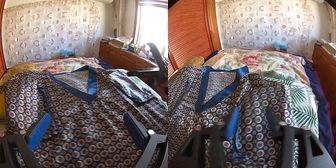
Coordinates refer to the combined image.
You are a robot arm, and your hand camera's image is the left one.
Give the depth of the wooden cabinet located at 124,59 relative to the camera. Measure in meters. It's about 1.460 meters away.
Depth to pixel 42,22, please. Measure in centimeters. Maybe 131.6 centimeters.
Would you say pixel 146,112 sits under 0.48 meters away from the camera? Yes
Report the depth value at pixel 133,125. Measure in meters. It's 0.075 meters away.
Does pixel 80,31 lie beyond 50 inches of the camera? Yes
